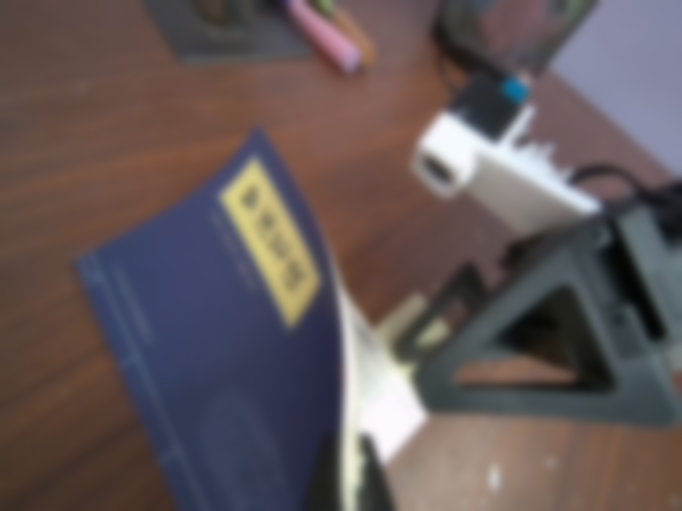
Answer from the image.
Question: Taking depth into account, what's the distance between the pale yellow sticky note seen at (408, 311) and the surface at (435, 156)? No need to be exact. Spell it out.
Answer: One hundred eleven millimetres.

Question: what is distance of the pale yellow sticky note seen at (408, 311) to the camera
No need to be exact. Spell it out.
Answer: Two hundred seven millimetres.

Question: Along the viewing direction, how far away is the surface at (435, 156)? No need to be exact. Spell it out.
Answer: One hundred thirty-four millimetres.

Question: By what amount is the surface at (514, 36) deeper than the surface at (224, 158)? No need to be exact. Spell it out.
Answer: One hundred fifty-eight millimetres.

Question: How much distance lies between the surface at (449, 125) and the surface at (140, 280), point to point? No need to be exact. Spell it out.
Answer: One hundred eighty-one millimetres.

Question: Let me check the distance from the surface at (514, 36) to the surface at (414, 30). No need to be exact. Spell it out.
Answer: One hundred thirty-six millimetres.

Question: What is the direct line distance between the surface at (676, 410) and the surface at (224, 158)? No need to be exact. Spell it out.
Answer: Two hundred seventy-three millimetres.

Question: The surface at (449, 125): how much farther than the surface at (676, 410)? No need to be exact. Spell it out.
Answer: Forty-nine millimetres.

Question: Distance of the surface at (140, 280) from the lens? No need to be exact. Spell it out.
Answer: One hundred sixty-four millimetres.

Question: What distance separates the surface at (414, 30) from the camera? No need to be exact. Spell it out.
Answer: Four hundred thirty-eight millimetres.

